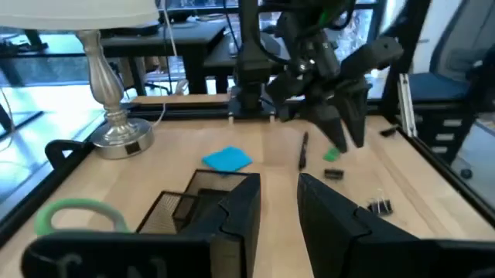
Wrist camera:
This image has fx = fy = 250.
1. How far am I from the green scissors, measured at the fingertips? Answer in a sentence.
Right now, the green scissors is 0.177 m from the gripper tips.
